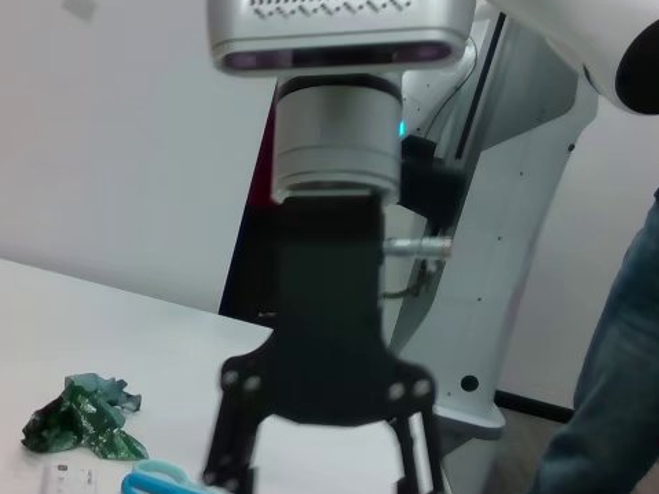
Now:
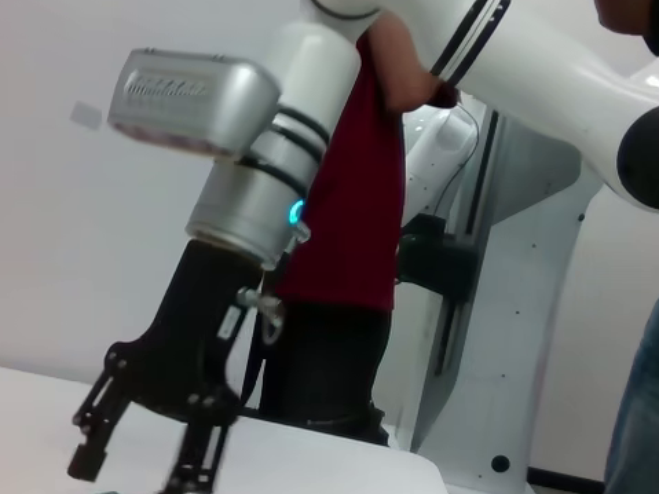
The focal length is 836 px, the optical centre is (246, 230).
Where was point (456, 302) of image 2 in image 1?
[439, 226]
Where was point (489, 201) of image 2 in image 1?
[481, 126]
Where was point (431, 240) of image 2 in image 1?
[420, 162]
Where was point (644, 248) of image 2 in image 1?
[630, 183]
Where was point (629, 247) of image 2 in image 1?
[615, 181]
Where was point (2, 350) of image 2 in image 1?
out of view
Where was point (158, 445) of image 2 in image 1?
[139, 336]
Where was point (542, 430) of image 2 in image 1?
[513, 355]
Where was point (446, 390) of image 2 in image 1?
[423, 310]
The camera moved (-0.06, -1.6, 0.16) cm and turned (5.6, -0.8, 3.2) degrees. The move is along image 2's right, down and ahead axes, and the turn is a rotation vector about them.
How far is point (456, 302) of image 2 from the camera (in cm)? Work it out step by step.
In image 1: (439, 226)
Lens distortion: small
Corrected for the turn = (439, 226) rotated by (-5.6, 0.8, -3.2) degrees = (454, 297)
Disparity in y = 297 - 302 = -5 px, too small to triangulate
Estimated depth ~ 204.9 cm
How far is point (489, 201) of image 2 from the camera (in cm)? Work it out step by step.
In image 1: (481, 126)
Lens distortion: small
Corrected for the turn = (481, 126) rotated by (-5.6, 0.8, -3.2) degrees = (488, 195)
Disparity in y = 195 - 201 = -6 px, too small to triangulate
Estimated depth ~ 199.7 cm
